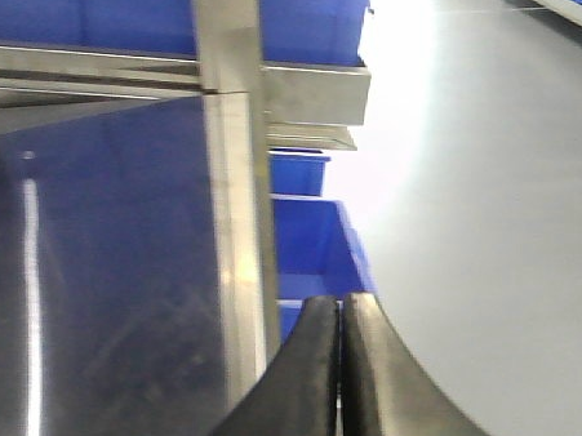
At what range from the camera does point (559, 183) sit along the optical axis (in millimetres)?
2026

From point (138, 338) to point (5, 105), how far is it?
0.422m

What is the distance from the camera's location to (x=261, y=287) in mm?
390

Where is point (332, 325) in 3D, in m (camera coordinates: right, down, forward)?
(0.007, 0.017, 0.102)

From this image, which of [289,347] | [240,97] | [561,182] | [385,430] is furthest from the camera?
[561,182]

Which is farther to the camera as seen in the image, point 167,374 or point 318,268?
point 318,268

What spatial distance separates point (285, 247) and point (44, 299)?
3.103 ft

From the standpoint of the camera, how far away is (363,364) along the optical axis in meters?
0.092

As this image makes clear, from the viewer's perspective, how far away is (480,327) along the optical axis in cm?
146.8

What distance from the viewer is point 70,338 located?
0.358 meters

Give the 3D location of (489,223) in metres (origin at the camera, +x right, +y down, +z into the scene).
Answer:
(0.582, 0.018, 1.846)

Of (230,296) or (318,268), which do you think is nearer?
(230,296)

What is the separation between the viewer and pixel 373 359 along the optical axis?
3.62 inches

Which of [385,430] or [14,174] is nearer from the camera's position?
[385,430]

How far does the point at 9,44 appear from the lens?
0.689 metres

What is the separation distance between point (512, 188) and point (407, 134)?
1.788 feet

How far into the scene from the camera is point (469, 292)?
1.577 m

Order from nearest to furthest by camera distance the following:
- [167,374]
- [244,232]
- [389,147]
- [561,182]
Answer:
[167,374], [244,232], [561,182], [389,147]

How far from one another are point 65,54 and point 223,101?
18.2cm

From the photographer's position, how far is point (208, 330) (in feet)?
1.171

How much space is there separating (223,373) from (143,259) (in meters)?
0.118

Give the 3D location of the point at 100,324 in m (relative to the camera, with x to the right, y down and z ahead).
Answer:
(-0.104, 0.058, 0.367)

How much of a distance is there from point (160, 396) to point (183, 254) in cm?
11.9
